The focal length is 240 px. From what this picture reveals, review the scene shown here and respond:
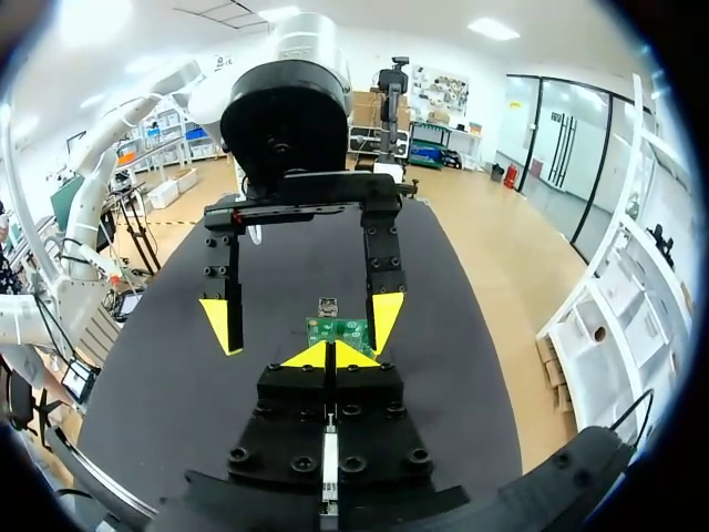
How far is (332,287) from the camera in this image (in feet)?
1.359

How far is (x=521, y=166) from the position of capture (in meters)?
3.059

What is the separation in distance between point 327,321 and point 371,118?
3665 mm

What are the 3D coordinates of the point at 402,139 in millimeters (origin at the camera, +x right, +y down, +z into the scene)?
(929, -1788, 3085)

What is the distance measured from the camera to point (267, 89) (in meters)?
0.079

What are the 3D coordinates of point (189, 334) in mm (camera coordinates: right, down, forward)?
(-249, 125, 317)

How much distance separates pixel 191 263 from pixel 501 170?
457.5 cm

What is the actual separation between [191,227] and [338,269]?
219.8cm

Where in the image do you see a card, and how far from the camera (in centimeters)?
(338, 329), 19.6 centimeters

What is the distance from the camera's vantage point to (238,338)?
0.457ft

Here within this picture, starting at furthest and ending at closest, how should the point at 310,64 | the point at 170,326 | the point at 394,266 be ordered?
the point at 170,326
the point at 394,266
the point at 310,64

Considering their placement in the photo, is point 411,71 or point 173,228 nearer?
point 173,228

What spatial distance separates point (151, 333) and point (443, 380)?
0.487 metres

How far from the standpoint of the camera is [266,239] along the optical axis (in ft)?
1.705

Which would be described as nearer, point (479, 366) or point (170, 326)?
point (479, 366)

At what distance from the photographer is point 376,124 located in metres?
3.136

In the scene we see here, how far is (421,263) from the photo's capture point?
18.45 inches

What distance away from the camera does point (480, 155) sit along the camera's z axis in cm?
372.2
